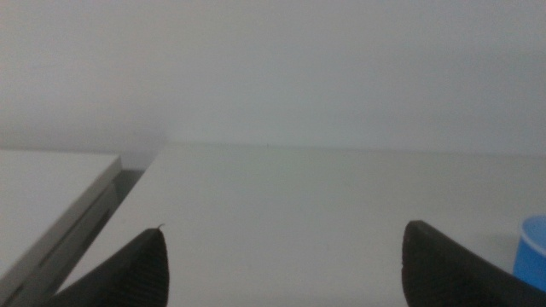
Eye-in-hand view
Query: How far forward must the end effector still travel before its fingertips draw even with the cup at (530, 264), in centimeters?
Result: 15.6 cm.
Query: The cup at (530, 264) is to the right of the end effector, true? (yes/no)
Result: Yes.
